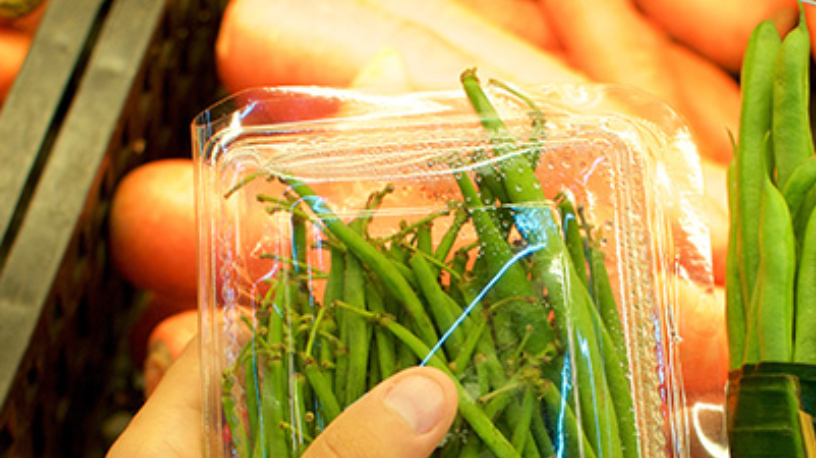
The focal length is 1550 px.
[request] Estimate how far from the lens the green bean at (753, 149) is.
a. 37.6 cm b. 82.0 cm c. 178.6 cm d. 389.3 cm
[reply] a.
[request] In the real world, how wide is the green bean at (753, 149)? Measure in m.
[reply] 0.008 m
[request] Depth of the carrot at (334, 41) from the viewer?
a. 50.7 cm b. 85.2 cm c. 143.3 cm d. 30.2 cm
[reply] a.
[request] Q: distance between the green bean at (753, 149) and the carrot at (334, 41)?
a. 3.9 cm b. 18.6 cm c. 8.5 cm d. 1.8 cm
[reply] b.
